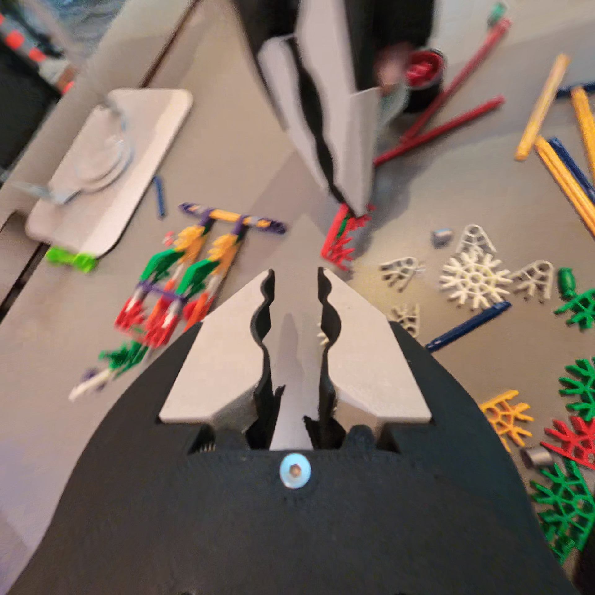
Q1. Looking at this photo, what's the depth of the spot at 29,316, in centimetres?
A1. 27.2cm

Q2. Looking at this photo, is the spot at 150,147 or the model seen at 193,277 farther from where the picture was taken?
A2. the spot at 150,147

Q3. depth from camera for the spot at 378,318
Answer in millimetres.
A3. 95mm

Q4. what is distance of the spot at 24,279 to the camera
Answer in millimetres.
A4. 298mm

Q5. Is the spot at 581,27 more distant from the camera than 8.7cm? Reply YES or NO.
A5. YES

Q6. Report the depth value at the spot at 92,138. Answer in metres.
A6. 0.321m

